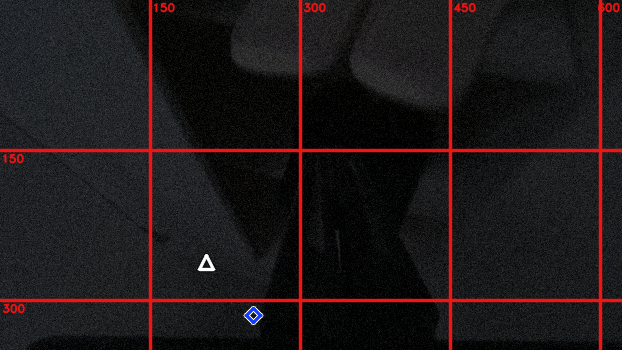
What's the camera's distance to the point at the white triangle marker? ~27.6 inches.
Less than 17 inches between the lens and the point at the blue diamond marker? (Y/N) N.
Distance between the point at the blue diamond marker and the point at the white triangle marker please ~6.2 inches.
